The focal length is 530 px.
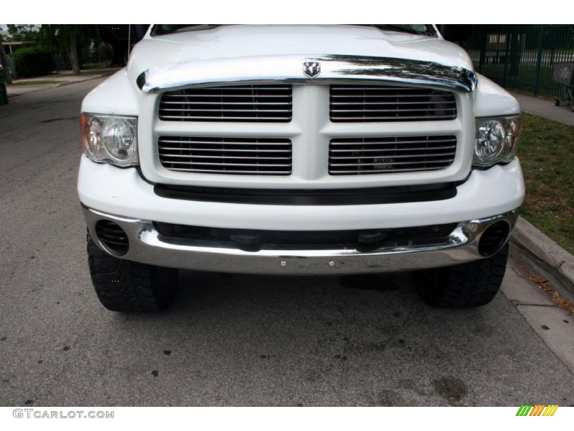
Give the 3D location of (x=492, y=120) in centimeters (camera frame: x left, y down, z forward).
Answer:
(-95, -44, 244)

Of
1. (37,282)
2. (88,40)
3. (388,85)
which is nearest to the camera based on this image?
(388,85)

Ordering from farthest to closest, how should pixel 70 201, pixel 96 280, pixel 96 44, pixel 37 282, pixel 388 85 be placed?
pixel 96 44
pixel 70 201
pixel 37 282
pixel 96 280
pixel 388 85

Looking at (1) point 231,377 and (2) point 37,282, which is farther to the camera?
(2) point 37,282

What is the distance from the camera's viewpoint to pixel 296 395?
7.85 ft

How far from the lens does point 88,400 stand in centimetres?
237

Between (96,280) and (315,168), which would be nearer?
(315,168)

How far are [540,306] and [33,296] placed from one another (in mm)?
3125

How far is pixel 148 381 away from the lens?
2.50 metres

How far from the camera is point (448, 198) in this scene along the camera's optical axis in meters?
2.35

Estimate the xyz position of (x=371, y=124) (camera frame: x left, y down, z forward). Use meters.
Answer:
(-0.37, -0.39, 2.30)

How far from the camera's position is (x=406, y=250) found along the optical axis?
234cm

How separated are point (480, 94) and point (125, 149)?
1.67m

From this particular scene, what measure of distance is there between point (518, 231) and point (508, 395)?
1.90m

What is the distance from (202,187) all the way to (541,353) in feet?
6.22

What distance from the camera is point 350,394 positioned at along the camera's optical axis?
2.39 meters

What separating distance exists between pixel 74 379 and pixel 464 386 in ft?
6.00

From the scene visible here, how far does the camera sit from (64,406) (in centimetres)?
234

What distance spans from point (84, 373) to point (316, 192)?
142cm

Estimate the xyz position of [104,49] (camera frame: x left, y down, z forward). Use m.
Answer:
(17.02, -15.45, 49.31)

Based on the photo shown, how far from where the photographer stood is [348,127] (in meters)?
2.28

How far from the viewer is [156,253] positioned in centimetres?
237

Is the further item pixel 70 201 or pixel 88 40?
pixel 88 40
